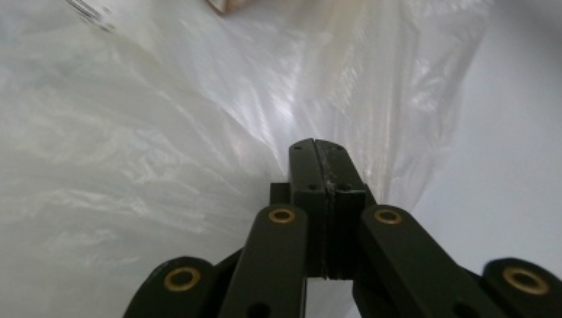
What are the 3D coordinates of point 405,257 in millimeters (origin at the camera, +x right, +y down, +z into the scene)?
(24, 19, 59)

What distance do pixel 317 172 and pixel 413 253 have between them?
36 millimetres

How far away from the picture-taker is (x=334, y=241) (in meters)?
0.08

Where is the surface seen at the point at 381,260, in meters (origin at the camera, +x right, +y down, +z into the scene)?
(0.020, 0.020, 0.063)

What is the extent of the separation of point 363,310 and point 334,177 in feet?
0.11

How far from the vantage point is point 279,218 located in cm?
7.7

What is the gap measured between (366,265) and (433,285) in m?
0.02

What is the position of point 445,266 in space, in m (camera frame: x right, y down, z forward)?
(0.030, 0.020, 0.057)

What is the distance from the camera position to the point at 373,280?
0.07 m

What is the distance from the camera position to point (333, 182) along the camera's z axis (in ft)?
0.27

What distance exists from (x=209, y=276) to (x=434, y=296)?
0.129ft

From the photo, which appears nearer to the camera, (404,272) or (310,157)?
(404,272)

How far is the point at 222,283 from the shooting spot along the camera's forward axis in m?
0.06

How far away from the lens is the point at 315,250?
0.269ft

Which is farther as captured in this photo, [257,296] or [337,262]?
[337,262]

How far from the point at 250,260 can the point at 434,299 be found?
0.106 ft

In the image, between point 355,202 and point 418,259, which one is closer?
point 418,259

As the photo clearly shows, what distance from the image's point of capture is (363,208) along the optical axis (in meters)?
0.08

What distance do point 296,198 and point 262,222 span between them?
1.2 centimetres

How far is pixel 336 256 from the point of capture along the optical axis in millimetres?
83

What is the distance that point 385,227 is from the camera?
69mm
